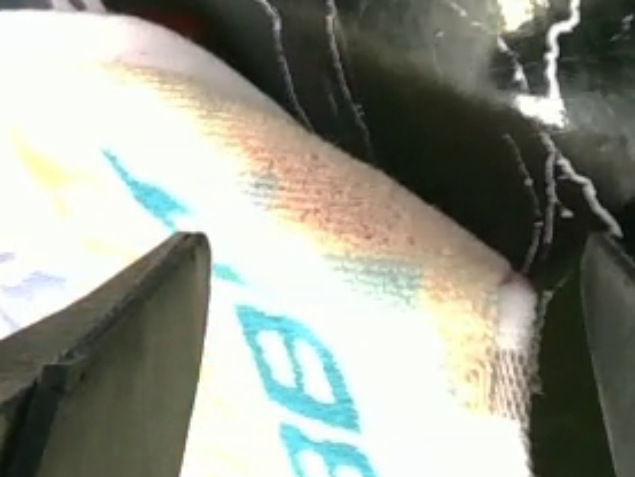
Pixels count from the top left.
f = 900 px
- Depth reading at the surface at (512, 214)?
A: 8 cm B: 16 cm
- B
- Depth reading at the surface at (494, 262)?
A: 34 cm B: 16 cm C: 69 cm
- B
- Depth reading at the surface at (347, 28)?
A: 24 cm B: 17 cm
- B
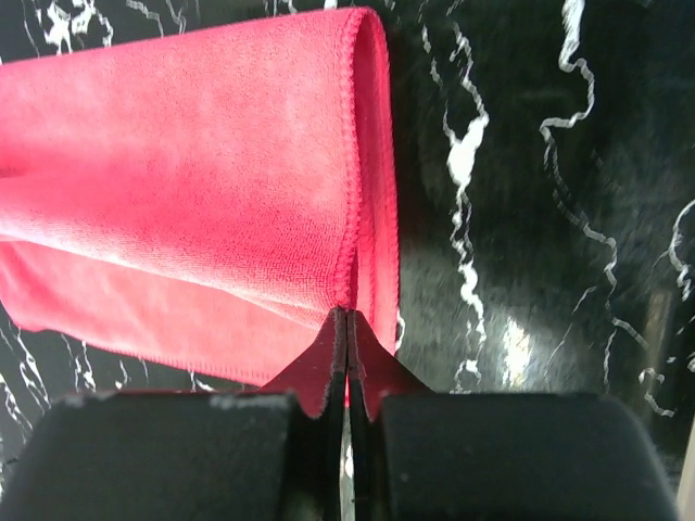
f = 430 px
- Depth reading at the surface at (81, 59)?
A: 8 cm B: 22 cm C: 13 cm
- B
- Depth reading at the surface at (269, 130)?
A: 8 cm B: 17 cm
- B
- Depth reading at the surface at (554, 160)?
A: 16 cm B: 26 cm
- A
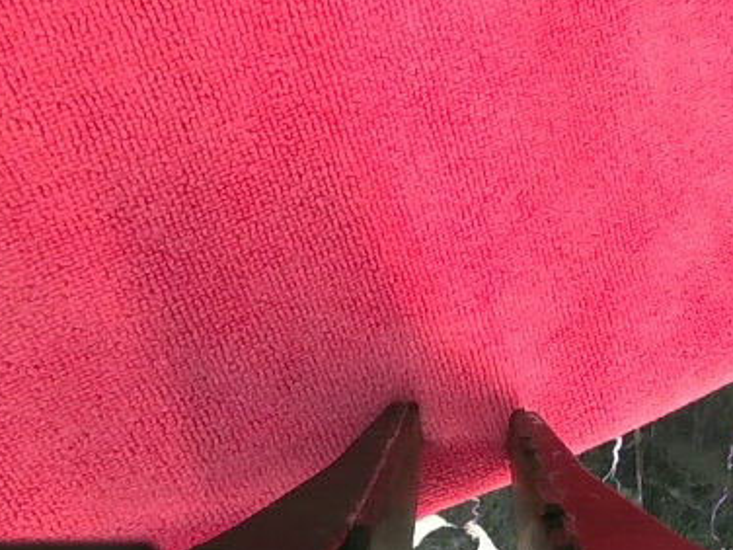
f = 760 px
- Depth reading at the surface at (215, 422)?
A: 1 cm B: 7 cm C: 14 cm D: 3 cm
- C
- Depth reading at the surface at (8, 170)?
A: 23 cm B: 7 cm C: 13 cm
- C
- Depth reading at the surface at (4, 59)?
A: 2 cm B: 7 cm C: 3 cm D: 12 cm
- D
